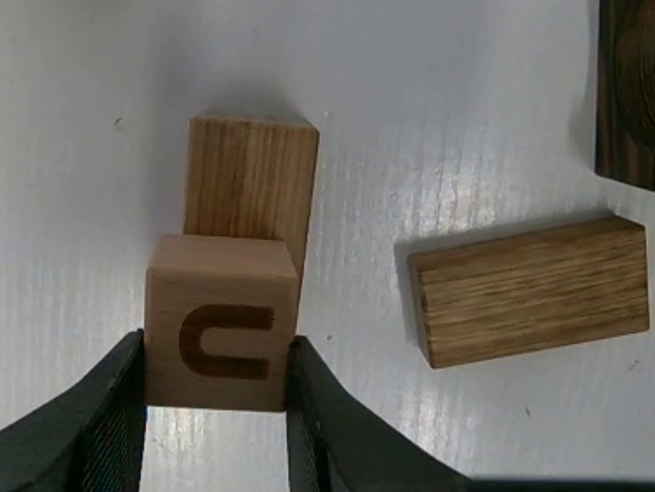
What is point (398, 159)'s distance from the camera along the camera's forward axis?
188mm

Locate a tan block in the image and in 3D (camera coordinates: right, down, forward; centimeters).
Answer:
(252, 176), at (-1.7, -1.6, 15.6)

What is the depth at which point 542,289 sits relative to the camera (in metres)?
0.186

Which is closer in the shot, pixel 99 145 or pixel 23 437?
pixel 23 437

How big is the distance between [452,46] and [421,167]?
32 mm

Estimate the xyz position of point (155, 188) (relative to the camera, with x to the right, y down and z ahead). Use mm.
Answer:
(-47, -16, 184)

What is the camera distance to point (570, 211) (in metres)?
0.196

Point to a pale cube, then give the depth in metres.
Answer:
(223, 303), 0.131 metres

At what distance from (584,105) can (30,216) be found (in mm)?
153

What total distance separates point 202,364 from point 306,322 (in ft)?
0.218

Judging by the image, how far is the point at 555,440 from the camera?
0.214m

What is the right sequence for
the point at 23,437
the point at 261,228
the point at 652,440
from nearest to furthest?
the point at 23,437
the point at 261,228
the point at 652,440

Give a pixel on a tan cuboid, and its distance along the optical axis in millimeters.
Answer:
(530, 291), 185 millimeters

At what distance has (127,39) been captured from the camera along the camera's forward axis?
174mm

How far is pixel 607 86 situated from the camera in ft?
0.600

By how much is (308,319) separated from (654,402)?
107 mm

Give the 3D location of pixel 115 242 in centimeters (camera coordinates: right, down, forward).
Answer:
(-6.0, -0.1, 18.6)

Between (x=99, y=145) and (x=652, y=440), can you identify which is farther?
(x=652, y=440)

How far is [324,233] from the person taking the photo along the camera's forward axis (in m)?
0.191

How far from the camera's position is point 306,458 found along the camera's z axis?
0.094m
